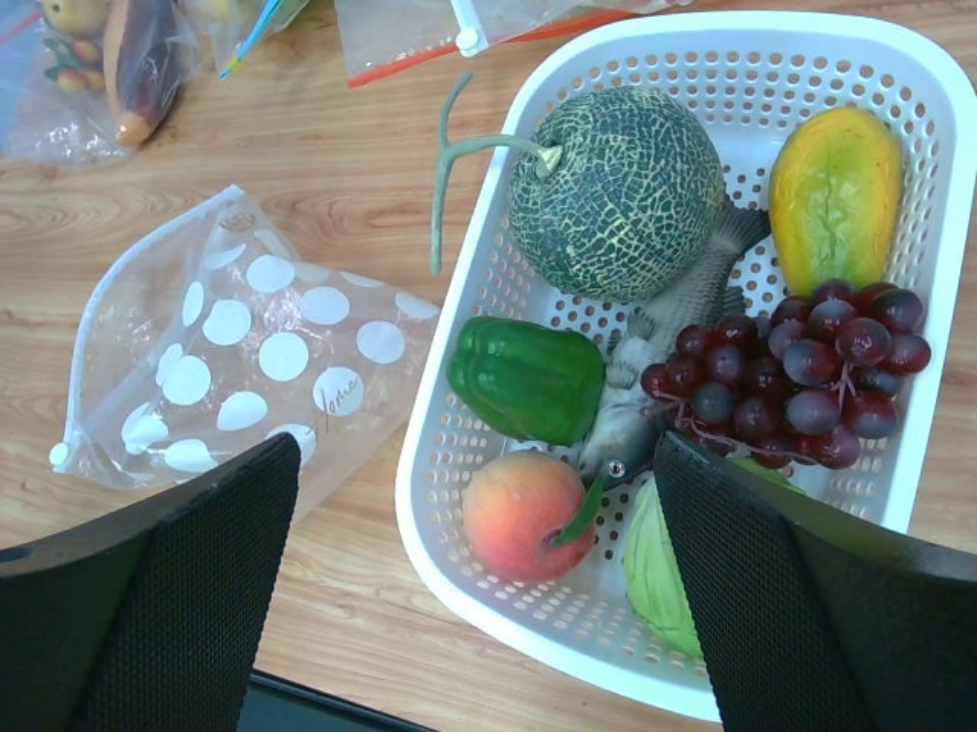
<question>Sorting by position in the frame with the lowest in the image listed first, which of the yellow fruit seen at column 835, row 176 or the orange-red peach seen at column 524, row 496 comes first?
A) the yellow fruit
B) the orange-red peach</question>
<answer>B</answer>
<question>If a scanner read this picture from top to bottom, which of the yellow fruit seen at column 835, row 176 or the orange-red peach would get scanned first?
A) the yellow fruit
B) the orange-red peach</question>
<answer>A</answer>
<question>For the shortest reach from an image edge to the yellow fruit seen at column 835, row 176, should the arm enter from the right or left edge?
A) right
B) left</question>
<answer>A</answer>
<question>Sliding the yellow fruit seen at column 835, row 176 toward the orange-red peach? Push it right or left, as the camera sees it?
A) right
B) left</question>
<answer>B</answer>
